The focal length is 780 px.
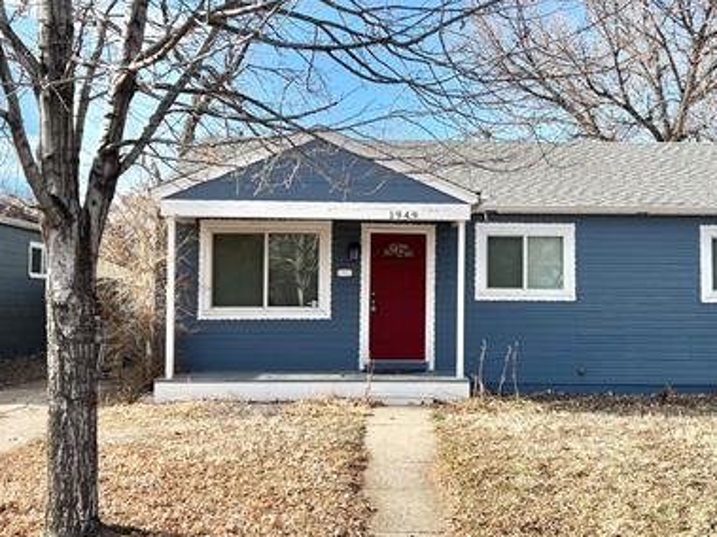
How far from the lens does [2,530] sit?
16.4 feet

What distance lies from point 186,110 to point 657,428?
6.51 m

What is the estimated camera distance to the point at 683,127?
21.9 meters

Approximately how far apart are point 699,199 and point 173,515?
30.5 ft

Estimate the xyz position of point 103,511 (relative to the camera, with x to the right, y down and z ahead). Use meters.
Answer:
(-1.63, 1.56, 5.25)

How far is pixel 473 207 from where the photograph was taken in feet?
36.1

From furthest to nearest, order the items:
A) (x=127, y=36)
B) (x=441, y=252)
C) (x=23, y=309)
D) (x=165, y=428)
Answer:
(x=23, y=309), (x=441, y=252), (x=165, y=428), (x=127, y=36)

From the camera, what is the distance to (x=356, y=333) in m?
11.7

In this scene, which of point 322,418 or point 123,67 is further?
point 322,418

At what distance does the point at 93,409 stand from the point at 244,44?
7.28 feet

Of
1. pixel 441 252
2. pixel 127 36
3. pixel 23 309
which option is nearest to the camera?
pixel 127 36

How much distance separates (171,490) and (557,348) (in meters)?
7.12

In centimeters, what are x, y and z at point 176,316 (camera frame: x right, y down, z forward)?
(-260, 69, 1164)

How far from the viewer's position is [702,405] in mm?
10332

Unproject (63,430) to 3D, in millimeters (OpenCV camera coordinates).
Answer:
(-1620, 894, 4528)

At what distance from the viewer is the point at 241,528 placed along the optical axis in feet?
16.2

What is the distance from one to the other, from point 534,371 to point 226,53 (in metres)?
8.19

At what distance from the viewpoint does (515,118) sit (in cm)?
420

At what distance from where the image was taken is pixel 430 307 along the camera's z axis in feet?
38.2

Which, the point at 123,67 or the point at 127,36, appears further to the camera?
the point at 127,36

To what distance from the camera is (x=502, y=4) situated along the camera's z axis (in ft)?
12.3

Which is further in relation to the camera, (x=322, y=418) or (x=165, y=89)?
(x=322, y=418)

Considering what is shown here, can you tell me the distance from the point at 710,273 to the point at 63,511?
385 inches
